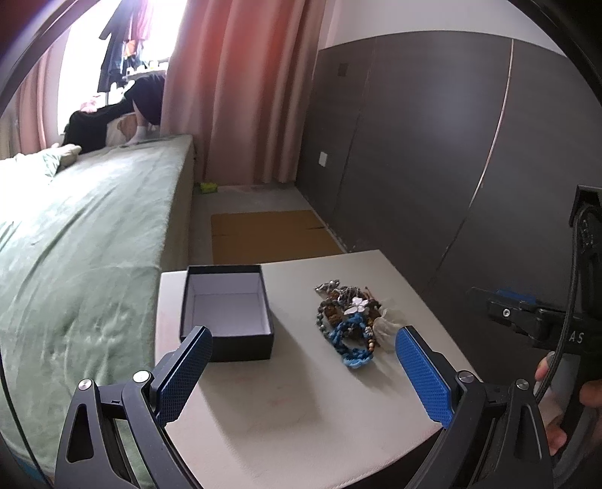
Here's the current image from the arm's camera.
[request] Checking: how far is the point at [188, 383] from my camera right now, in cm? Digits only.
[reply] 8
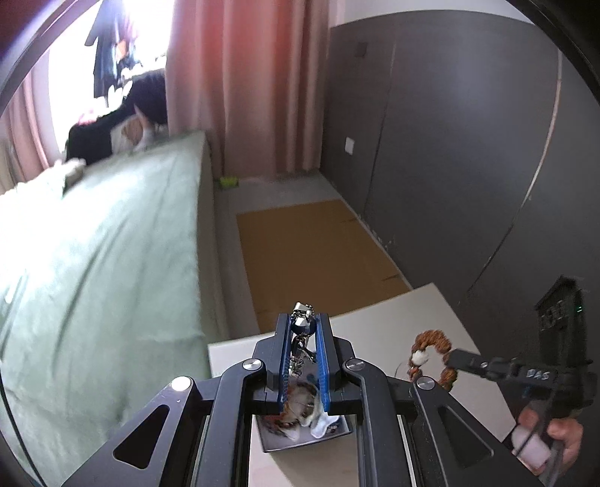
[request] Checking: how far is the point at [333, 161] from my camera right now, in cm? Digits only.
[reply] 145
